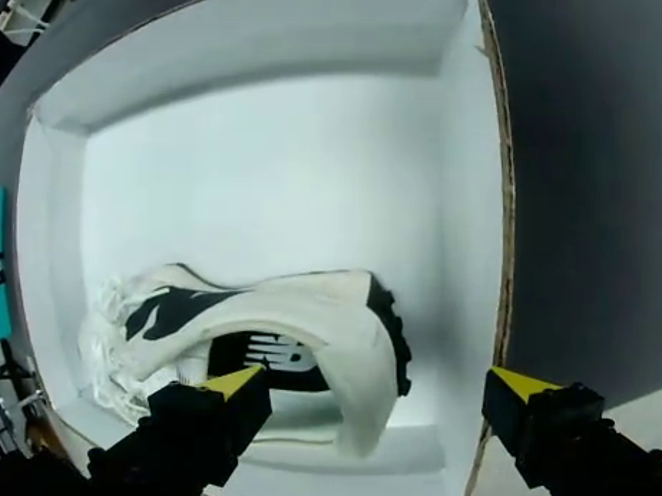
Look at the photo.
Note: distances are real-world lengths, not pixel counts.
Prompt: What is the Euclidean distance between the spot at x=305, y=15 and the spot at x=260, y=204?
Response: Around 13.3 cm

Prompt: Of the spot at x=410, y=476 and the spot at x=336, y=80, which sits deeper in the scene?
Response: The spot at x=336, y=80

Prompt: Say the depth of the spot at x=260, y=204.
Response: Around 21.6 cm

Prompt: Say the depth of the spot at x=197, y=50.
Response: Around 16.6 cm

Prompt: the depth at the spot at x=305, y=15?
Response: Around 13.8 cm

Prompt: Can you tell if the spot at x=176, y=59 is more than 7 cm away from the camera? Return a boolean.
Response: True

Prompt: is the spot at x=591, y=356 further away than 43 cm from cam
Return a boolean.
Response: False

